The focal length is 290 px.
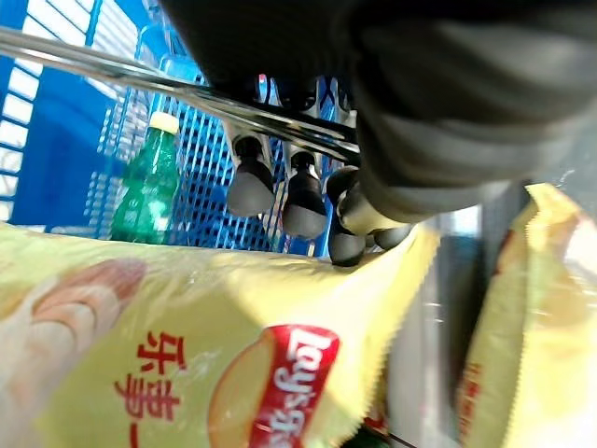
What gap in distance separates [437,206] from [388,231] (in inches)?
1.70

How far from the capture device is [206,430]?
101 mm

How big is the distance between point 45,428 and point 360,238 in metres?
0.137

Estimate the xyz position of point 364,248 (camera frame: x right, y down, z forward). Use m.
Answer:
(0.025, 0.003, 0.124)

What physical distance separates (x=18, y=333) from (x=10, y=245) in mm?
66

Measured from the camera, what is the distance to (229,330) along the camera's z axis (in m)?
0.108

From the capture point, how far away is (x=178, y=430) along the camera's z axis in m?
0.103

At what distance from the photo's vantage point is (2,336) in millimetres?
117

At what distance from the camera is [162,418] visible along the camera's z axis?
0.338 feet

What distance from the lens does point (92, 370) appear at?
11.0 cm

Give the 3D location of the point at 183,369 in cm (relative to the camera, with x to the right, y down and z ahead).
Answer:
(-4.4, 4.7, 10.7)

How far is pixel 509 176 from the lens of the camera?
0.201 ft

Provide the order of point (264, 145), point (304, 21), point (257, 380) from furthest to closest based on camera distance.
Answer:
point (264, 145) → point (257, 380) → point (304, 21)

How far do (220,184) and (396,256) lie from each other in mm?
391

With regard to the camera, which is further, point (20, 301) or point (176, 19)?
point (20, 301)

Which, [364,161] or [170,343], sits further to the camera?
[170,343]

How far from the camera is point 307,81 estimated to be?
0.104 meters
